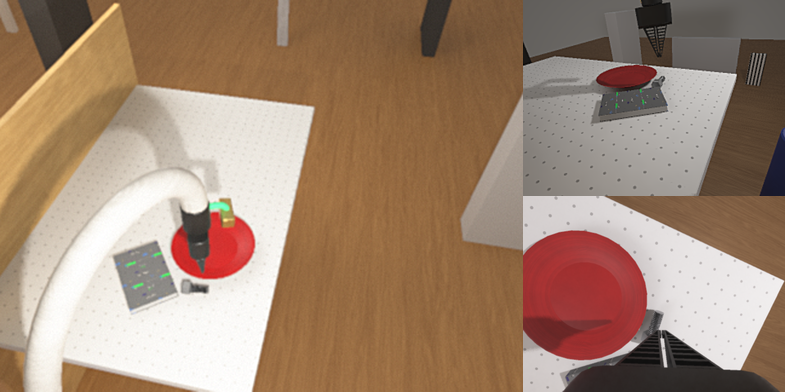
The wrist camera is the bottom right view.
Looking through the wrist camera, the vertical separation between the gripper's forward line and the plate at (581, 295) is 40 millimeters up.
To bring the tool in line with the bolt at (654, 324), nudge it left.
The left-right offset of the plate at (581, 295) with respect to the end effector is 145 millimeters left.
